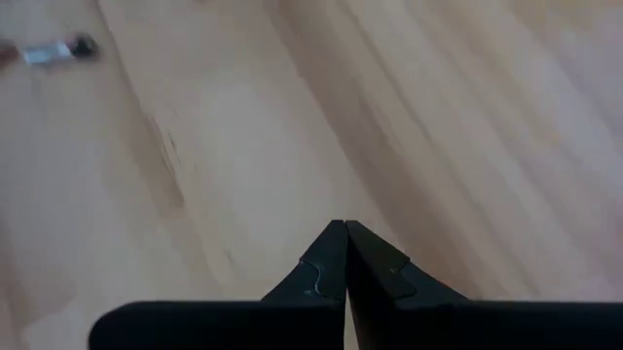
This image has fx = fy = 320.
From where the picture was taken, the spot at pixel 571,278 is about 17.4 cm away.
From where the picture was taken, the spot at pixel 260,148 is about 21.1 cm away.
From where the picture was taken, the spot at pixel 251,58 is about 22.4 cm away.
From where the picture was taken, the spot at pixel 557,248 is about 17.8 cm away.
From where the picture was taken, the spot at pixel 421,140 is about 19.9 cm away.
From where the picture was taken, the spot at pixel 214,252 is about 20.2 cm away.
